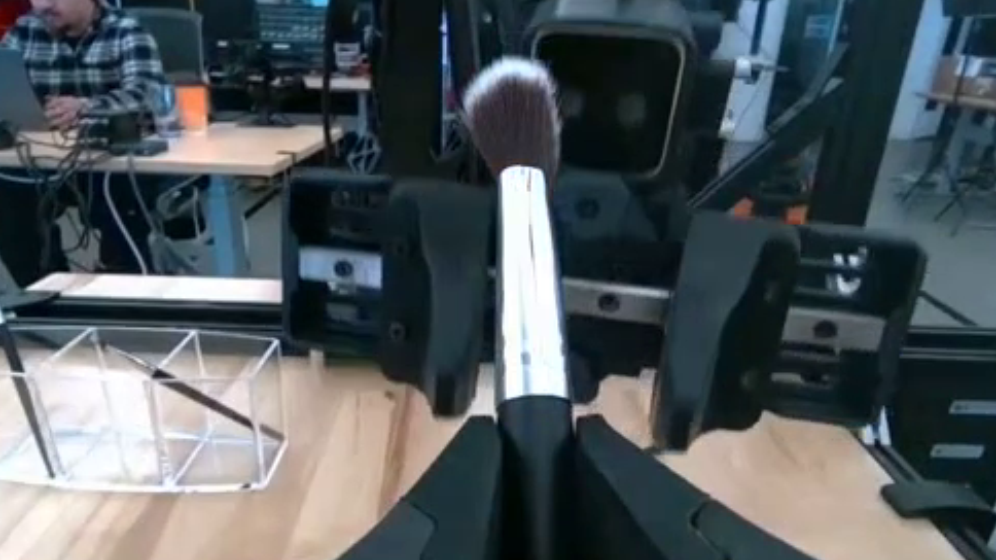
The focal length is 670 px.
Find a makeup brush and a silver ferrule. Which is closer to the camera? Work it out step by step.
Makeup brush: pixel (509, 103), depth ≈ 14.0 cm
Silver ferrule: pixel (534, 342), depth ≈ 11.0 cm
Compare the depths: 11.0 < 14.0
Closer to the camera: silver ferrule
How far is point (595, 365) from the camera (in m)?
0.202
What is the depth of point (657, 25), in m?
0.179
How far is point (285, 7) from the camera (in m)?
4.103
